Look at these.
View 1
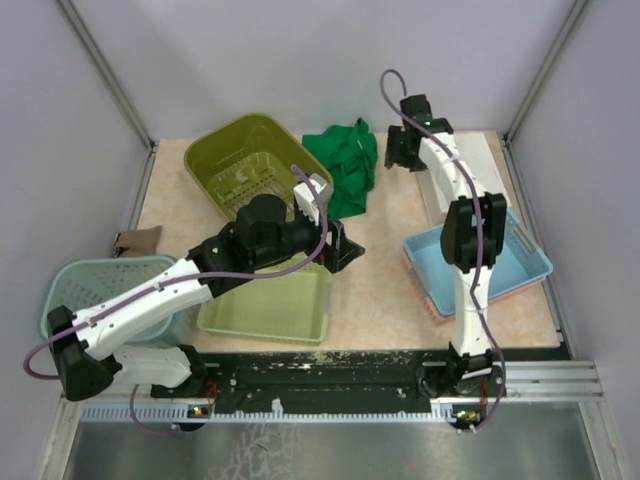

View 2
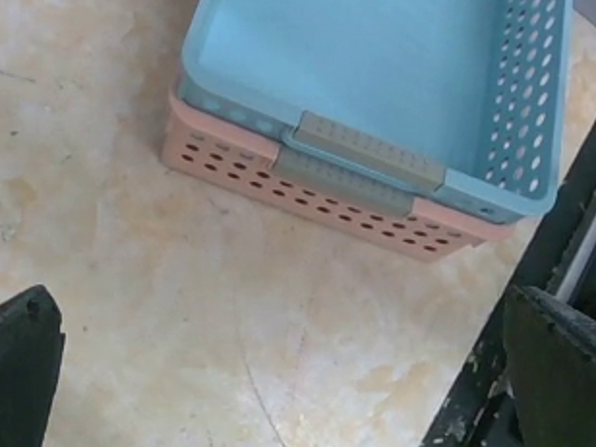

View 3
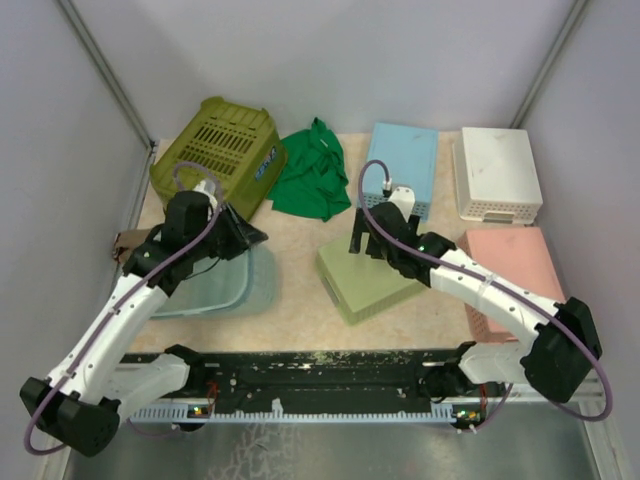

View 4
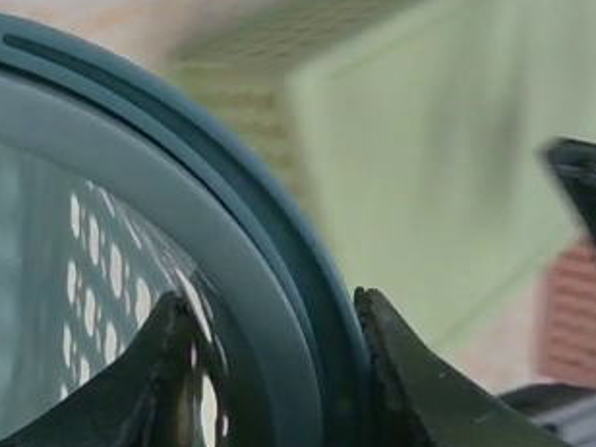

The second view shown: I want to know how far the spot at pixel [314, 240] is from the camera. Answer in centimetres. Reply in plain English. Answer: That's 48.2 centimeters.
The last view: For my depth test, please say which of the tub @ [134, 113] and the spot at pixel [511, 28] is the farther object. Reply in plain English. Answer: Probably the spot at pixel [511, 28].
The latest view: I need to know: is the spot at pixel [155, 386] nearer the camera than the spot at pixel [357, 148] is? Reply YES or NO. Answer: YES.
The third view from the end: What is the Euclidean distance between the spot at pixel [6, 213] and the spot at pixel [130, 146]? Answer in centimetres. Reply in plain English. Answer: Around 8.5 centimeters, point to point.
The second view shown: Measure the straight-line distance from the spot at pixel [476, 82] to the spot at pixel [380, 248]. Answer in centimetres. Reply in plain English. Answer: Just about 14.1 centimeters.
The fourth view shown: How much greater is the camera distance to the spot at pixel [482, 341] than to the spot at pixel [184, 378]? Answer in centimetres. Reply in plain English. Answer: It's 47.5 centimeters farther away.
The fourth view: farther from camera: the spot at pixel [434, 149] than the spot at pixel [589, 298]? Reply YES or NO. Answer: NO.
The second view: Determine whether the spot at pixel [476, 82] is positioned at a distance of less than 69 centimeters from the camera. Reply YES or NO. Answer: YES.
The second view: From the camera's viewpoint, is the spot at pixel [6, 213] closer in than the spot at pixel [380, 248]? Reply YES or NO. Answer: YES.
